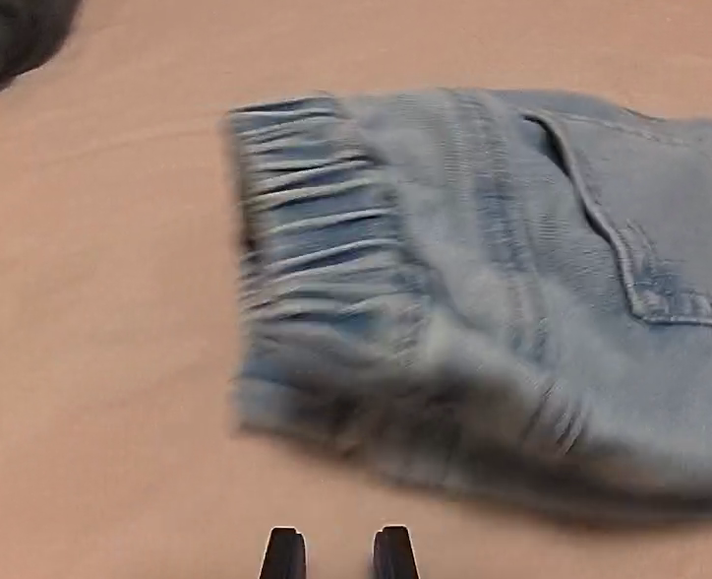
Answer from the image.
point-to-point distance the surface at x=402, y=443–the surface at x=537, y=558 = 2 inches
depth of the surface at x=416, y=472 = 6 inches
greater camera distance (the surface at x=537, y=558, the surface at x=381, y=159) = the surface at x=381, y=159
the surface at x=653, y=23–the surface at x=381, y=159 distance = 11 inches
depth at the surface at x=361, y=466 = 6 inches
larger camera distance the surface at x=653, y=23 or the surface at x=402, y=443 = the surface at x=653, y=23
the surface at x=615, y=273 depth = 6 inches
